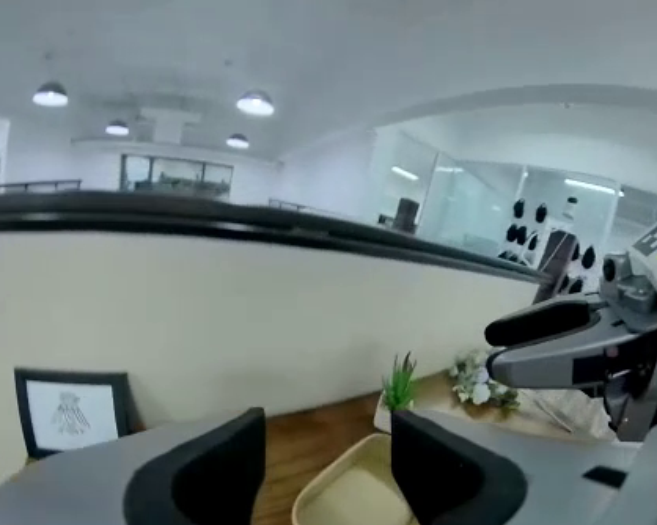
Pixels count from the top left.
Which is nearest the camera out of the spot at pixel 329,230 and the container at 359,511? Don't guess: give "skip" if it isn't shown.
The container at 359,511.

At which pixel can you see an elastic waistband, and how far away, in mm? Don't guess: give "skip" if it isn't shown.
skip

